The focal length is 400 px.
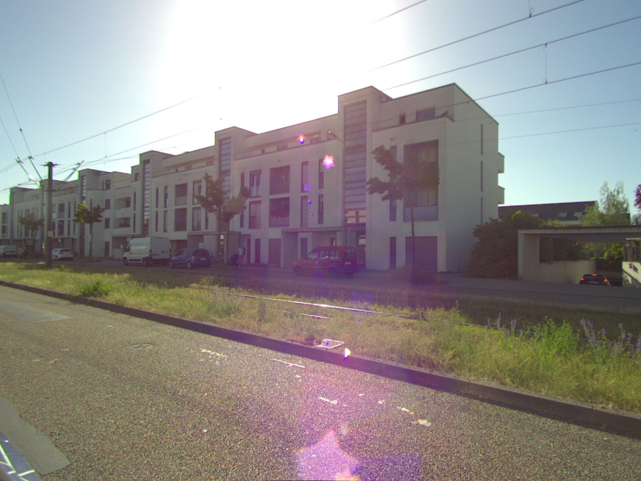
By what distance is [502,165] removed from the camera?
36536mm

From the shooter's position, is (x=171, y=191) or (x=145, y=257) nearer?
(x=145, y=257)

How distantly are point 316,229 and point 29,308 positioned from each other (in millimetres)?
19939

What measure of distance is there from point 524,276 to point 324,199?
15890 millimetres

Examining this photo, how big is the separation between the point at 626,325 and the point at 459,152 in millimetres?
21118

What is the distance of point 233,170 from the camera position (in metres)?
38.8

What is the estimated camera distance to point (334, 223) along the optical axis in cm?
3117

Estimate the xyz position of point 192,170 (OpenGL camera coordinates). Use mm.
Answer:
(-13885, 7404, -43197)

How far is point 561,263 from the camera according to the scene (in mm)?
26241

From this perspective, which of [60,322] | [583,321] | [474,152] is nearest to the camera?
[60,322]

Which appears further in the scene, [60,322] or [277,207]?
[277,207]

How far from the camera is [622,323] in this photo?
27.2 feet

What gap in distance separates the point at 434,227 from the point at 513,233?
4801mm

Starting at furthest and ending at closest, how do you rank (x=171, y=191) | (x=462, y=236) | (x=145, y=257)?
(x=171, y=191), (x=145, y=257), (x=462, y=236)

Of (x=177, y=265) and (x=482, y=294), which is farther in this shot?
(x=177, y=265)

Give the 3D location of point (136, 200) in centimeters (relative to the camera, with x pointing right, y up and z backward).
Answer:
(-2373, 503, -5095)

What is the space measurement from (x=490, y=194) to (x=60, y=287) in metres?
30.9

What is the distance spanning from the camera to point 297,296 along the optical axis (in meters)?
12.6

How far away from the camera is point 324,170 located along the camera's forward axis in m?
31.8

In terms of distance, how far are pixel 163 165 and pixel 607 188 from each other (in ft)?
182

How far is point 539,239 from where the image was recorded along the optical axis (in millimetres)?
22371

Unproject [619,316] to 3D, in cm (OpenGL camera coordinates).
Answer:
(675, -166, -918)

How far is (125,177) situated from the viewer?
195 ft
